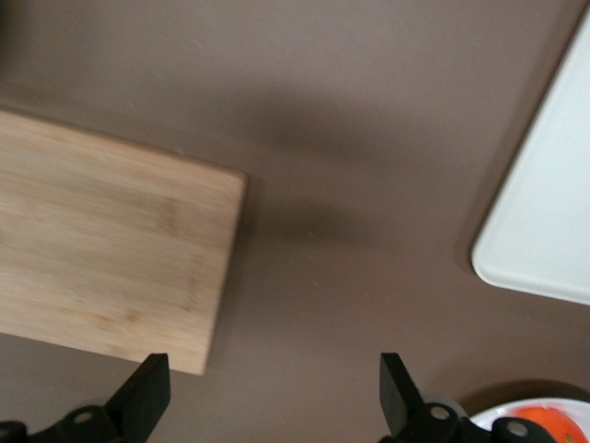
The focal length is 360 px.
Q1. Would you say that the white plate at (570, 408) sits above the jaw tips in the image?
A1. No

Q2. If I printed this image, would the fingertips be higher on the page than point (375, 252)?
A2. No

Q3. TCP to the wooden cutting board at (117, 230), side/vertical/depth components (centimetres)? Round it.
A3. Left 15 cm, up 4 cm, forward 16 cm

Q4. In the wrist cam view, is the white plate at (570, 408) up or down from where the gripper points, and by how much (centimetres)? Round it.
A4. Down 16 cm

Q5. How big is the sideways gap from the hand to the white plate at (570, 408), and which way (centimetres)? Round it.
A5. Right 31 cm

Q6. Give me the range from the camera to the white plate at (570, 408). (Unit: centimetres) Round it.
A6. 39 cm

